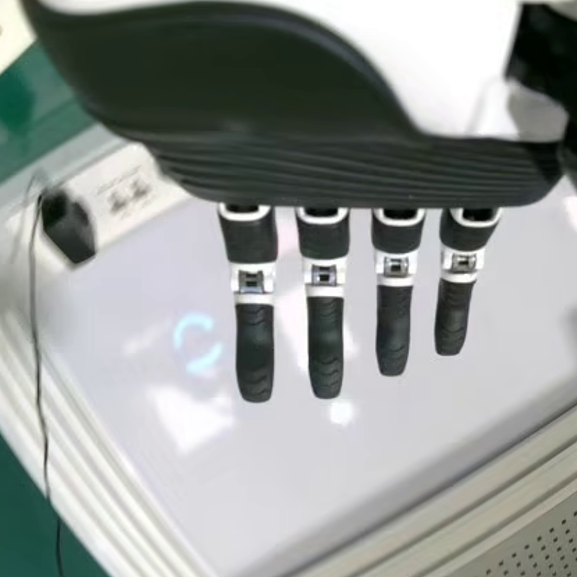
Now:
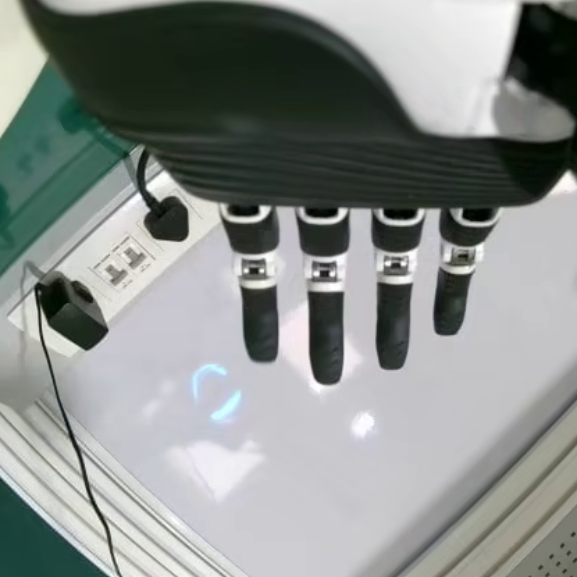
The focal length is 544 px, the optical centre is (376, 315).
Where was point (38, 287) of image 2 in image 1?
[40, 198]
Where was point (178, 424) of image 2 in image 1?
[144, 362]
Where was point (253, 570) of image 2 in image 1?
[183, 520]
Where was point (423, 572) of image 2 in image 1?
[346, 563]
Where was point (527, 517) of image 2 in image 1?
[460, 535]
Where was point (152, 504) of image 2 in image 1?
[101, 432]
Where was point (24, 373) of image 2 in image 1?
[10, 276]
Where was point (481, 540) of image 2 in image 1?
[410, 546]
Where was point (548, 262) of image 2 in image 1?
[539, 293]
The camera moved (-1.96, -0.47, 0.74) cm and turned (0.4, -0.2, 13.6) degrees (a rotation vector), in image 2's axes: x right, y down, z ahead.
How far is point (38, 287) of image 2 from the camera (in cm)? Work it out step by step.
Same point in image 1: (40, 198)
Lens distortion: too large to triangulate
Depth by eye ≈ 40.2 cm
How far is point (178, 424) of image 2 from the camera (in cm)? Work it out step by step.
Same point in image 1: (144, 362)
Lens distortion: too large to triangulate
Depth by eye ≈ 54.3 cm
